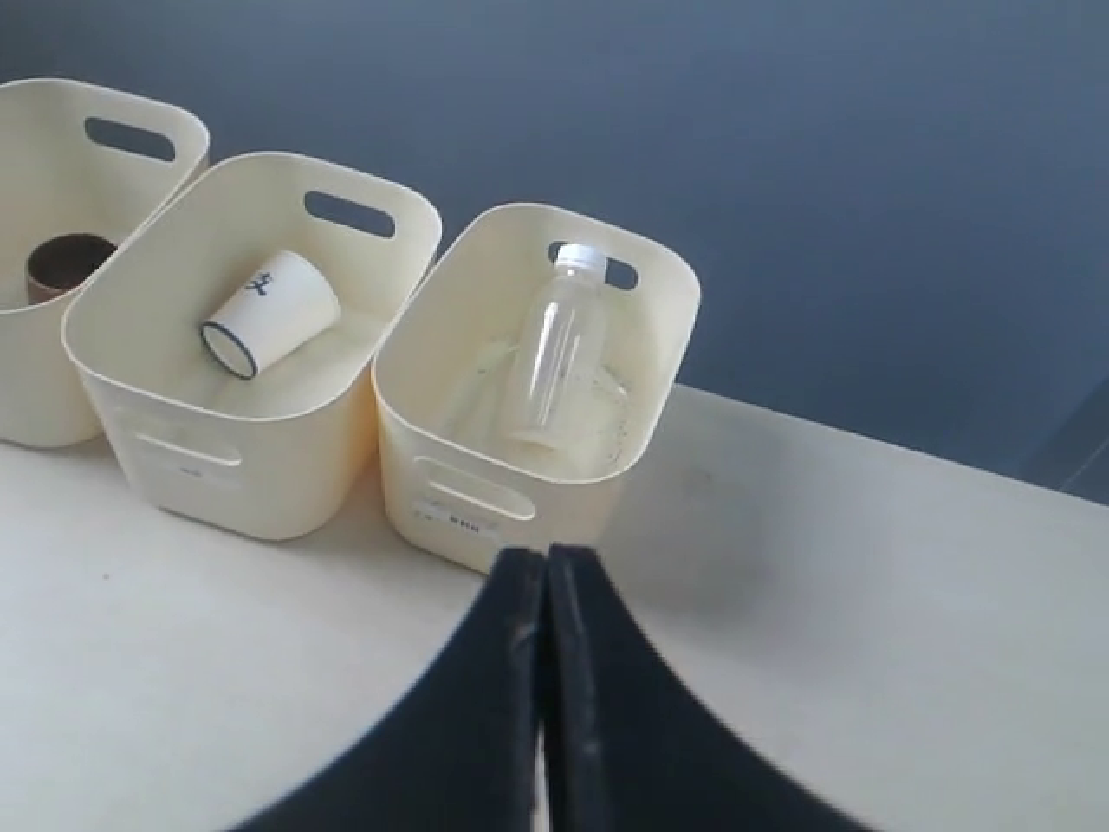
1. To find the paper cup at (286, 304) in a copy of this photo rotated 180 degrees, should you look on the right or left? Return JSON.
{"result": "right"}
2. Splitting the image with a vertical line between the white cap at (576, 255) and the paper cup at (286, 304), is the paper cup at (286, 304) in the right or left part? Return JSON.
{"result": "left"}
